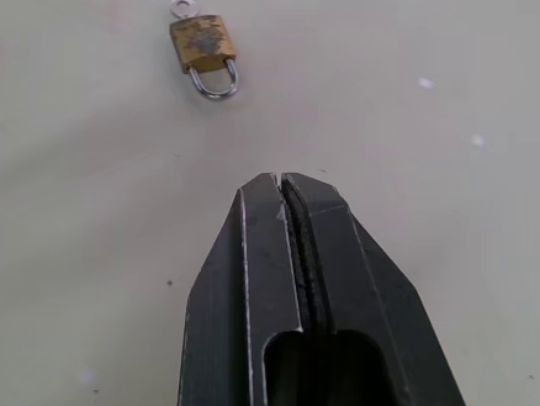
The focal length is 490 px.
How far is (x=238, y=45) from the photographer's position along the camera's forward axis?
218mm

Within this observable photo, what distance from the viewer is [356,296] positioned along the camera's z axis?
6.5 centimetres

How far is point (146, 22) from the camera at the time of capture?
0.214 metres

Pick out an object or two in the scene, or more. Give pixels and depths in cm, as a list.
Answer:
- key (183, 5): 22.1 cm

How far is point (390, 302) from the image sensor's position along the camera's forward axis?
2.57 inches

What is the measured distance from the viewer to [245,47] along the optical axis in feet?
0.714

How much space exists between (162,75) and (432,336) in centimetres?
17.2

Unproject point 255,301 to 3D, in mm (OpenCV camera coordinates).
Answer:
(-2, 13, 63)

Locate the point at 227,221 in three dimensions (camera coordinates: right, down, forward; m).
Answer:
(-0.007, 0.003, 0.077)

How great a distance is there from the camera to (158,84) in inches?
7.98

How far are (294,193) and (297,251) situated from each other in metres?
0.014

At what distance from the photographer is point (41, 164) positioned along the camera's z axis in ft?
0.578

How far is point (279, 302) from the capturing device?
0.064m

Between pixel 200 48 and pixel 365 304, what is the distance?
6.20 inches
